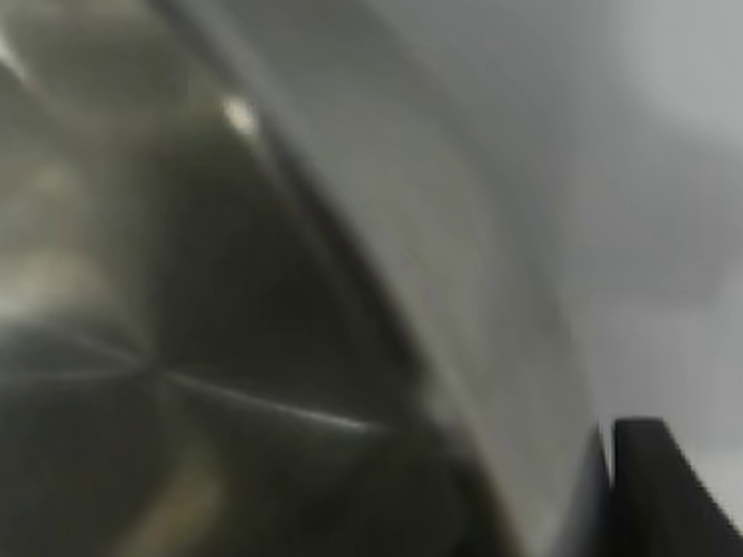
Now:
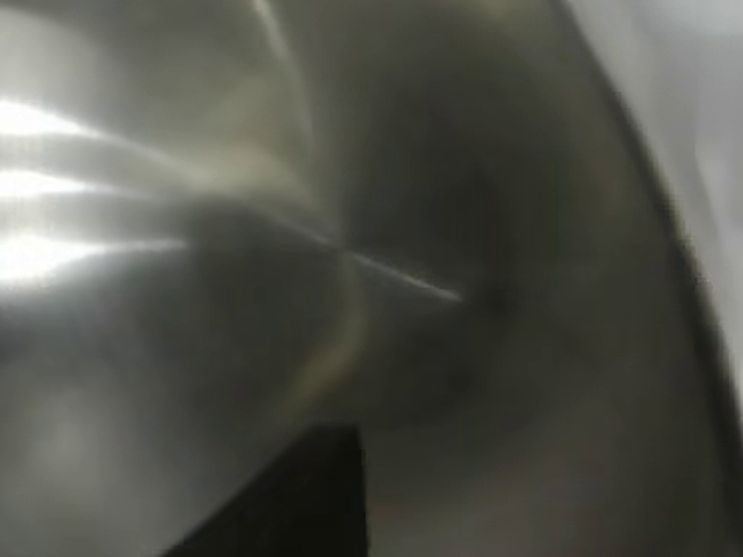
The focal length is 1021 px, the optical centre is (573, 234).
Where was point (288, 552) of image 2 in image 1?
on the gripper
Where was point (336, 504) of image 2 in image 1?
on the gripper
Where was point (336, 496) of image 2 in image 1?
on the gripper
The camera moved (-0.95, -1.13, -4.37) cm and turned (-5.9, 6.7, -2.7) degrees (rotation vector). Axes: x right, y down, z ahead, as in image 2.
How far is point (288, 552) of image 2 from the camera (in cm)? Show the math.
In image 1: it moves with the camera, so can't triangulate
Estimated depth ~ 9.5 cm
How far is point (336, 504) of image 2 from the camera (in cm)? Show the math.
In image 1: it moves with the camera, so can't triangulate
Estimated depth ~ 10.8 cm
